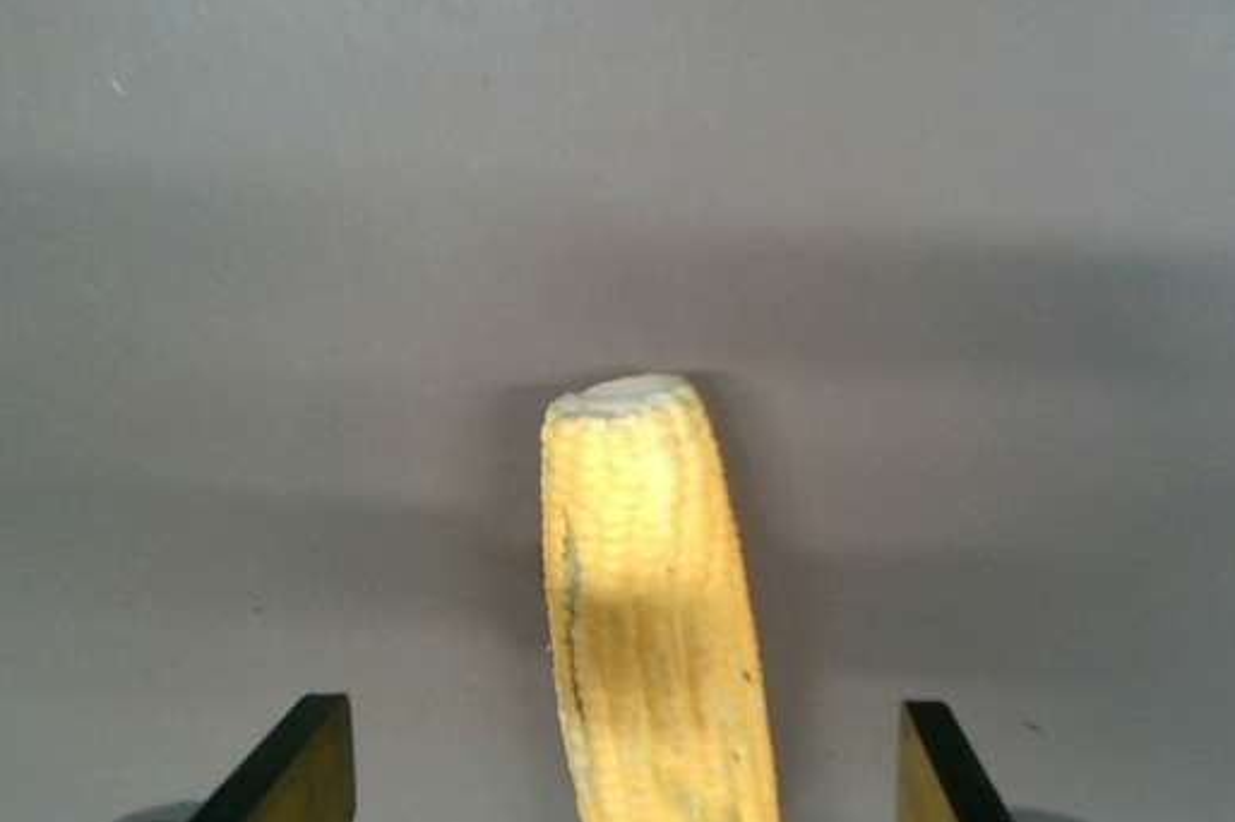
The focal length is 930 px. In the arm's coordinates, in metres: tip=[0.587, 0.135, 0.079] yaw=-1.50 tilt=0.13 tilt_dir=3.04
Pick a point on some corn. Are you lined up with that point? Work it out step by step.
Corn: at (654, 645)
Spot straight below the gripper: (647, 616)
Error right in the picture ≈ 0.001 m
Error up in the picture ≈ -0.007 m
Picture right, in the arm's axes = (cos(yaw), sin(yaw)) = (cos(-1.50), sin(-1.50)) = (0.071, -0.997)
Picture up, in the arm's axes = (-sin(yaw), cos(yaw)) = (0.997, 0.071)
Move = error right · picture right + error up · picture up = 0.001 · (0.071, -0.997) + (-0.007) · (0.997, 0.071) = (-0.007, -0.001) m
Goal = tip + move = (0.587, 0.135) + (-0.007, -0.001) = (0.580, 0.134) m
Distance to move = √((-0.007)² + (-0.001)²) = 0.007 m
Lined up (within 0.02 m)? 0.007 < 0.02, so yes
